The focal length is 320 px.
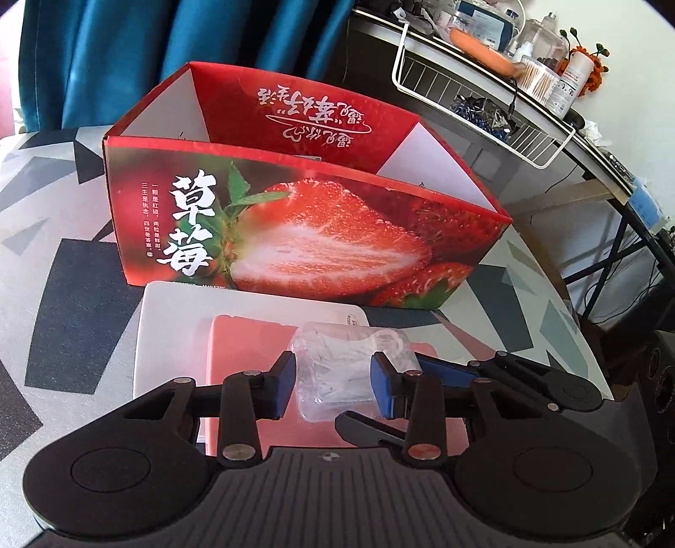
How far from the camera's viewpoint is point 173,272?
0.204 metres

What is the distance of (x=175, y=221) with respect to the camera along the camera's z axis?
17.2cm

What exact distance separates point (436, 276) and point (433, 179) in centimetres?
11.7

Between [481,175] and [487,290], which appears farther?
[481,175]

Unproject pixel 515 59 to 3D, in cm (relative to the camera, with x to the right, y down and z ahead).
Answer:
(44.3, -54.2, 51.5)

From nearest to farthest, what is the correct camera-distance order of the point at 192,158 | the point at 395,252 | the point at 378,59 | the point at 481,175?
the point at 192,158 < the point at 395,252 < the point at 378,59 < the point at 481,175

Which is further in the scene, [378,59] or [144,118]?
[378,59]

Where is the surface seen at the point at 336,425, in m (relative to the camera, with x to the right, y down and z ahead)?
(0.002, 0.069, 0.144)

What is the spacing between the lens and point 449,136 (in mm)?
903

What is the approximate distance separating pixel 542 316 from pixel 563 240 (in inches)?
41.16

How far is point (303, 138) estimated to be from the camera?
350 millimetres

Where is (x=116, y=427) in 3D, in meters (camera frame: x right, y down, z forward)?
(-0.052, 0.035, 0.058)

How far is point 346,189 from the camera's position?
17.7 centimetres

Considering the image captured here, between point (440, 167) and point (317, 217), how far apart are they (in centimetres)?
18.6

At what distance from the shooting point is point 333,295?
25.3cm

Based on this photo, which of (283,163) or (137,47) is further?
(137,47)

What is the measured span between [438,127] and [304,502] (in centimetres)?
106.5

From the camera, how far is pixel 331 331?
159 millimetres

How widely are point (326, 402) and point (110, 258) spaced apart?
0.210 metres

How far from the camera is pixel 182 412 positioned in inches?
2.85

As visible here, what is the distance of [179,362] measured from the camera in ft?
0.525

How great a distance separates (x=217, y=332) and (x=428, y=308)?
20.5 cm

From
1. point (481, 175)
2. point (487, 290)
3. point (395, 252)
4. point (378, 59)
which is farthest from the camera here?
point (481, 175)
